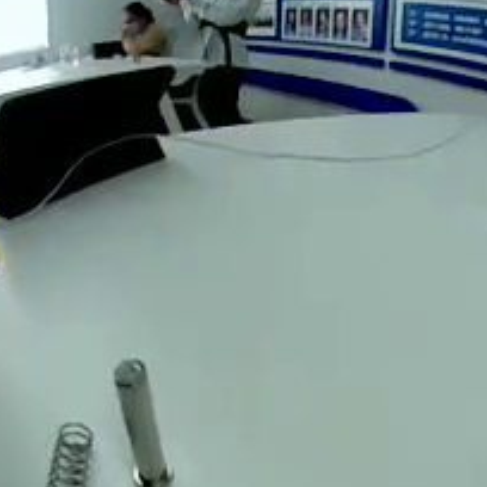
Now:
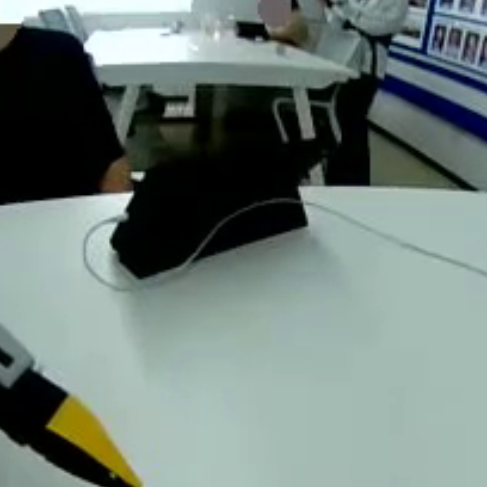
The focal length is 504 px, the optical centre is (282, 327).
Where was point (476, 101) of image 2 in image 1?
[336, 72]
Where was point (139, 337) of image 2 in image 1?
[11, 253]
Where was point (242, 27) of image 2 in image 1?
[99, 48]
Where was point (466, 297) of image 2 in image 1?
[326, 176]
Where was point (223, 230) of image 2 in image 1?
[83, 165]
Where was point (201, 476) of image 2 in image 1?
[72, 328]
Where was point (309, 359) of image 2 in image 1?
[172, 234]
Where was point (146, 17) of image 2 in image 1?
[7, 59]
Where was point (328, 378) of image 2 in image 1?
[192, 242]
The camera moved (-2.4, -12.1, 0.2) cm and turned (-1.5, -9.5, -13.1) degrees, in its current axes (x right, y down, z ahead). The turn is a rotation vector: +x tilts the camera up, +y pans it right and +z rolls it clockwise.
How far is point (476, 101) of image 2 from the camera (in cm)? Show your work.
Match in image 1: (336, 72)
Lens distortion: too large to triangulate
Depth by eye ~ 278.2 cm
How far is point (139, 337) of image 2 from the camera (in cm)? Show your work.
Match in image 1: (11, 253)
Lens distortion: too large to triangulate
Depth by eye ~ 39.5 cm
